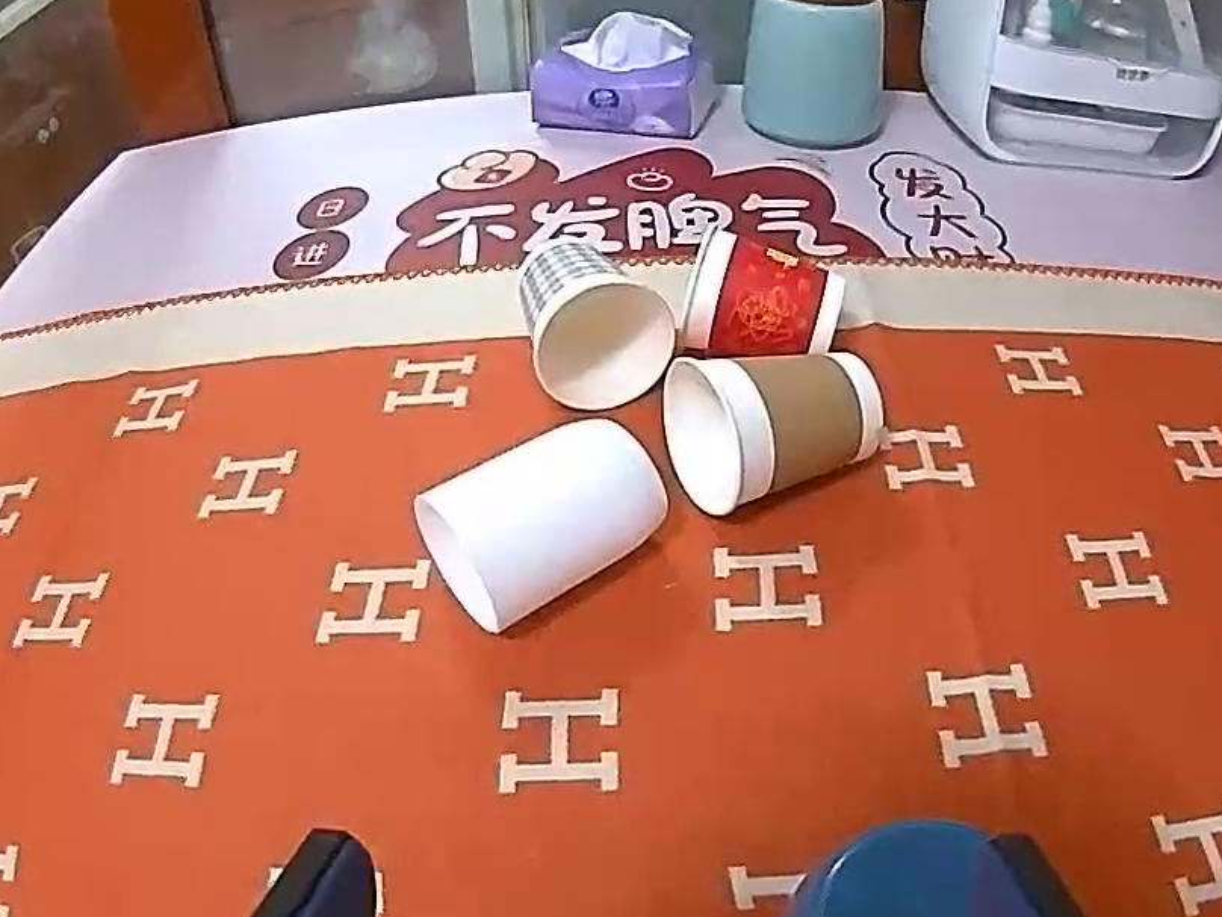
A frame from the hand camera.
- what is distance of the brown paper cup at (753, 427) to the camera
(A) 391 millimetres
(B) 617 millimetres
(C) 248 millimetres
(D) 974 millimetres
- A
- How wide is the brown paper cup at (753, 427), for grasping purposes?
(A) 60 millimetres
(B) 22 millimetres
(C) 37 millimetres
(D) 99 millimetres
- A
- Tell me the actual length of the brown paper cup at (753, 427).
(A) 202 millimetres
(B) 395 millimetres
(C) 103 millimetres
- C
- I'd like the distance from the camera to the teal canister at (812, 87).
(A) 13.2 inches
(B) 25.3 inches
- B
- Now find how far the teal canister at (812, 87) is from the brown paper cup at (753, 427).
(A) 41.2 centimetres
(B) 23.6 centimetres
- A
